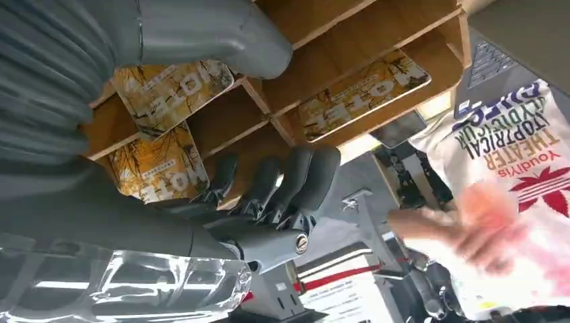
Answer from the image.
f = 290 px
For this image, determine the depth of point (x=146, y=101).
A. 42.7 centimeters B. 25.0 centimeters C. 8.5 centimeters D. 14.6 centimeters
D

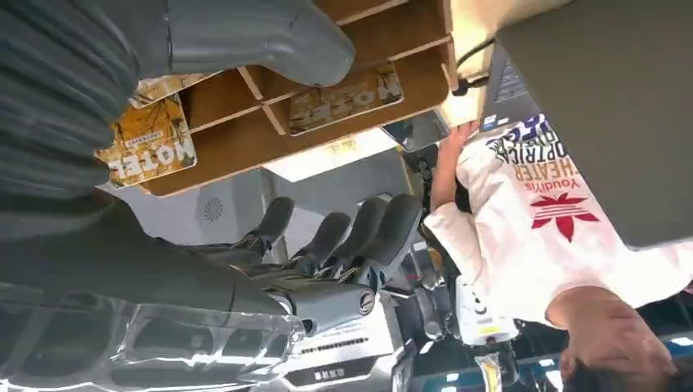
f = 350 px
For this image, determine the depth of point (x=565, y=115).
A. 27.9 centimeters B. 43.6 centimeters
A

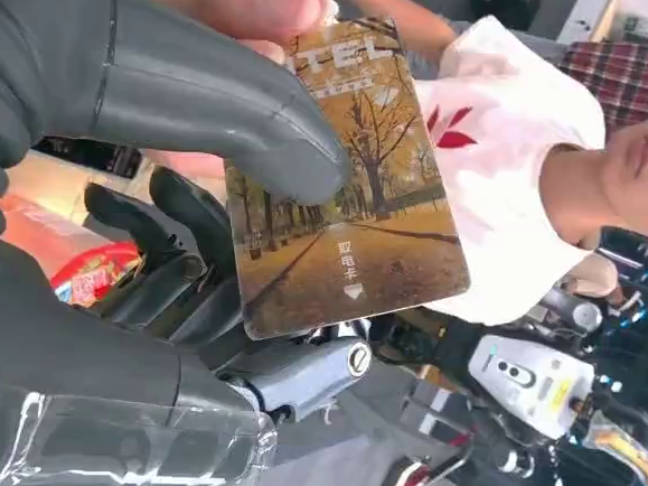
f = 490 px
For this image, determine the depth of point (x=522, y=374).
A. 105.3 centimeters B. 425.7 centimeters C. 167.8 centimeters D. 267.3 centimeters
C

